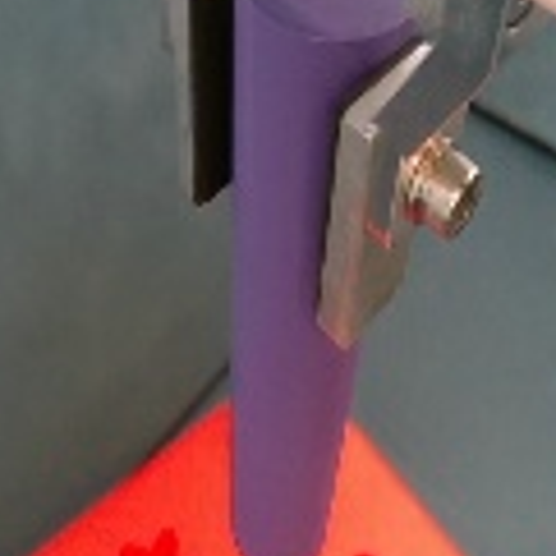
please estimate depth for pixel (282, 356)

6.9 in

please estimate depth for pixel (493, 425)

16.8 in

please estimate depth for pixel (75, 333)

15.1 in

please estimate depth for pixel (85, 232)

15.4 in

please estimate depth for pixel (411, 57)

4.5 in

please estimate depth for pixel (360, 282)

5.5 in

